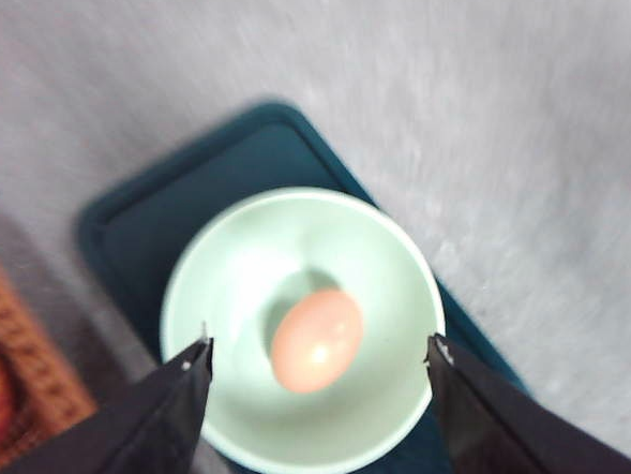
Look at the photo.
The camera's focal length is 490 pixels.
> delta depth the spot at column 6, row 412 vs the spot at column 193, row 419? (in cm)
By about 12.4 centimeters.
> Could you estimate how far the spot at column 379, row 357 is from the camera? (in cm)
It's roughly 27.5 centimeters from the lens.
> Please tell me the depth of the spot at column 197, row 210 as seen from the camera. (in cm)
That's 31.1 centimeters.
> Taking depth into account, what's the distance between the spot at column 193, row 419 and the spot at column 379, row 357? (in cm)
That's roughly 17.9 centimeters.
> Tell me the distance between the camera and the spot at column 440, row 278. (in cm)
About 31.8 centimeters.
